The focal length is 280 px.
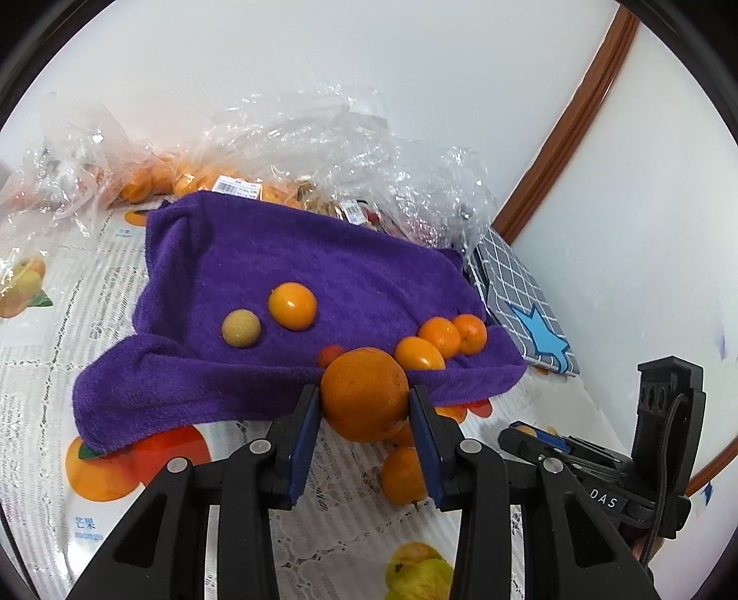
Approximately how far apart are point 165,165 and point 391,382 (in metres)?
0.357

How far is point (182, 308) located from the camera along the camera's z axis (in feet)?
0.521

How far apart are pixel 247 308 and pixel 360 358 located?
0.115 m

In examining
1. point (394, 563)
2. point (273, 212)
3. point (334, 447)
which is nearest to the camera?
point (394, 563)

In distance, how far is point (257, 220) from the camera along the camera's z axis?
25.8cm

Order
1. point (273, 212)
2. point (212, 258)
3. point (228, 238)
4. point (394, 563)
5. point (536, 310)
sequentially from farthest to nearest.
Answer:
point (536, 310)
point (273, 212)
point (228, 238)
point (212, 258)
point (394, 563)

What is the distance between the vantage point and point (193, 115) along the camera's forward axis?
9.80 inches

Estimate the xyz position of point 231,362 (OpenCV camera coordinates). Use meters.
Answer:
(-0.080, 0.025, 0.156)

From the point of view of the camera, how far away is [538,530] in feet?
0.158

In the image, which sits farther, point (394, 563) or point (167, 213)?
point (167, 213)

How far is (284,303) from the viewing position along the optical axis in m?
0.184

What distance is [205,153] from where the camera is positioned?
0.261 m

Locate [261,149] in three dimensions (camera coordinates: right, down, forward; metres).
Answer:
(-0.135, -0.222, 0.303)

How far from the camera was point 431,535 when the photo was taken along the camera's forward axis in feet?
0.431

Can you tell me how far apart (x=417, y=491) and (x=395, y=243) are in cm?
28.5

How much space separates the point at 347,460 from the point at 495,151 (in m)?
0.648

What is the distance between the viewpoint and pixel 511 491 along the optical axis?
6.2 cm

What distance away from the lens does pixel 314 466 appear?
141 millimetres

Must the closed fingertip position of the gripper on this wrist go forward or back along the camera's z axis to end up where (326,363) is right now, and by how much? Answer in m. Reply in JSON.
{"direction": "forward", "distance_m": 0.040}

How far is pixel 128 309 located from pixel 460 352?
0.935 feet

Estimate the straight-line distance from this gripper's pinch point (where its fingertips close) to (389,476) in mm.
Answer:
53

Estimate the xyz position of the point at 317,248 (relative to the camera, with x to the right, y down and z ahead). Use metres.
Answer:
(-0.052, -0.079, 0.302)

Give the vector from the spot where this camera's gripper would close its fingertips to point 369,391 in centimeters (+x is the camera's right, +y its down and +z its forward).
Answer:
(0.2, -0.6, -1.9)

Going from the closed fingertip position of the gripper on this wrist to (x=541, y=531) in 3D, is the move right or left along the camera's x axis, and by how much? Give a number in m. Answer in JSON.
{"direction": "right", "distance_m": 0.045}

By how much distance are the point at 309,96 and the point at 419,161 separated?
0.182 m

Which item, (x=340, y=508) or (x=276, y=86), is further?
(x=276, y=86)

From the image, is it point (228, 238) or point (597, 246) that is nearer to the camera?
point (228, 238)
